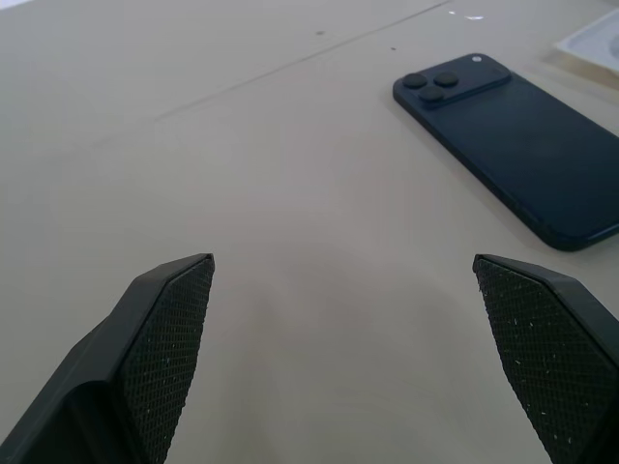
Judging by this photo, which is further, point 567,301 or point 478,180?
point 478,180

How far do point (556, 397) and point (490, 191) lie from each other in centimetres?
15.2

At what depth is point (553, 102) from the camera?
0.745 ft

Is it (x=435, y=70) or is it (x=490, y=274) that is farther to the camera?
(x=435, y=70)

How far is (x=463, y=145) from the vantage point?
0.705 ft

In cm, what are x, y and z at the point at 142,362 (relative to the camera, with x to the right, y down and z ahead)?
(-2.7, 2.1, 6.1)

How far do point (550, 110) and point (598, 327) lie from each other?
0.682 feet

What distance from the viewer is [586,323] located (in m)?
0.063

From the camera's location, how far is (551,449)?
0.069m

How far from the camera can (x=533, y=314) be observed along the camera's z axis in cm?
7.6

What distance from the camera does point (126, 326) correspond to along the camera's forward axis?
63mm

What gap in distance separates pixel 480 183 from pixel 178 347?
0.605ft

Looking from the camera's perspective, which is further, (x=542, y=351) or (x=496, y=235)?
(x=496, y=235)

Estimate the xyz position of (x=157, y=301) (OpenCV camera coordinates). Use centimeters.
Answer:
(-2.7, 1.2, 6.9)

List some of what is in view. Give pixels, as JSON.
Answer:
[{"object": "phone", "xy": [513, 145]}]

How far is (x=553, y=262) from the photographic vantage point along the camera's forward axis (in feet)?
0.549

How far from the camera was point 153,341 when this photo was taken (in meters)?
0.065

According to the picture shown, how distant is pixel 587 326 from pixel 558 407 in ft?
0.055
